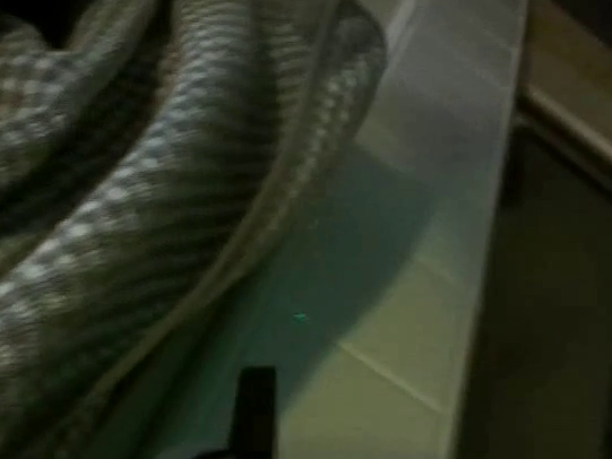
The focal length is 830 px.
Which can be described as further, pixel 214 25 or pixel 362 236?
pixel 362 236

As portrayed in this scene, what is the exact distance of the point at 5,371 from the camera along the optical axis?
0.185 m

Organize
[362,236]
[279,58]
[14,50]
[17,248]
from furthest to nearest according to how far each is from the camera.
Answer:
1. [362,236]
2. [279,58]
3. [14,50]
4. [17,248]

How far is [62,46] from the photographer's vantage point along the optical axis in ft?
1.014

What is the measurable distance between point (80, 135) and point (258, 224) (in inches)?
3.02

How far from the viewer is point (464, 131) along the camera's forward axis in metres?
0.686

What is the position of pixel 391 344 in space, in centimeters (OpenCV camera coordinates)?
(4.7, 6.3, 45.1)

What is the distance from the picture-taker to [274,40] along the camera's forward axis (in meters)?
0.396

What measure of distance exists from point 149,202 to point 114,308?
37 millimetres

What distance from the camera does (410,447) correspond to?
39.8 cm

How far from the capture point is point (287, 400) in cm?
38.0

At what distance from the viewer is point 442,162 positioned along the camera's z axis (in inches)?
25.24

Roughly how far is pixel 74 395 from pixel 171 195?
2.96 inches

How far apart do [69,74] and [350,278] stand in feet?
0.787

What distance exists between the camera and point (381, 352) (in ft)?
1.449

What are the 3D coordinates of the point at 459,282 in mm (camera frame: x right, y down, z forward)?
(97, 34, 526)

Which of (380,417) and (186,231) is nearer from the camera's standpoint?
(186,231)

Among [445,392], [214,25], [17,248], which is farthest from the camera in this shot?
[445,392]

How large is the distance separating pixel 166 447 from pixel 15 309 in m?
0.142

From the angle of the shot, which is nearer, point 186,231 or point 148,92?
point 186,231

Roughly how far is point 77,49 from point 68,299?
0.120m

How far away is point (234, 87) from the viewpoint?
12.94 inches

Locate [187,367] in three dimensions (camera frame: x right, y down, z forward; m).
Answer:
(-0.052, 0.061, 0.359)
